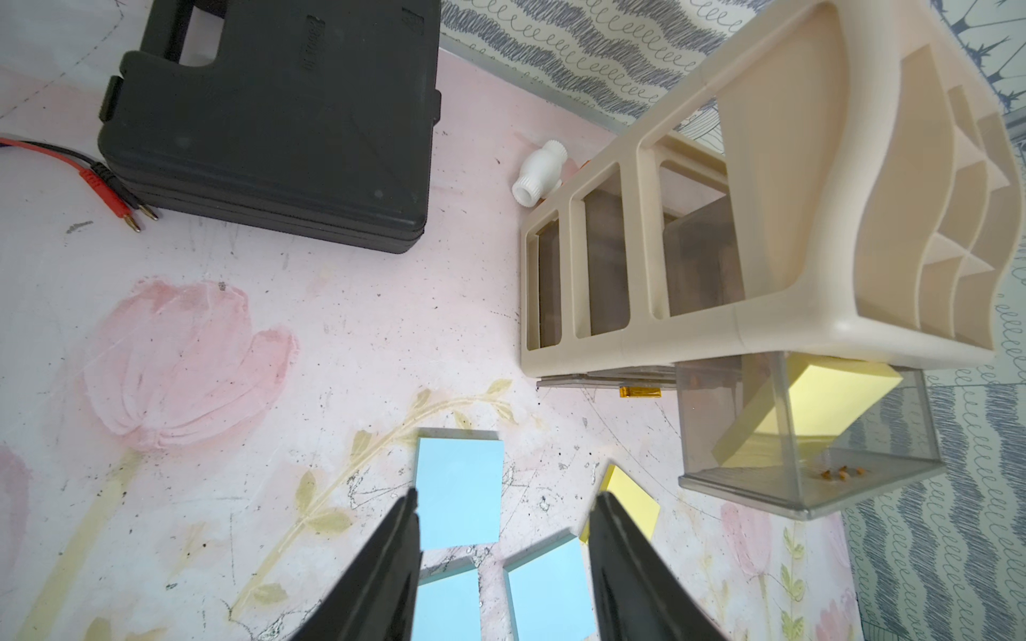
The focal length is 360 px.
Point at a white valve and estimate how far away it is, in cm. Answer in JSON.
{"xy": [539, 181], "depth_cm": 37.8}
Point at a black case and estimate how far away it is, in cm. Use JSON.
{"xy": [283, 139], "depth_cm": 23.6}
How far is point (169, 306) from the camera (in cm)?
24.3
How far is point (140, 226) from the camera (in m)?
0.244
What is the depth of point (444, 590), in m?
0.278
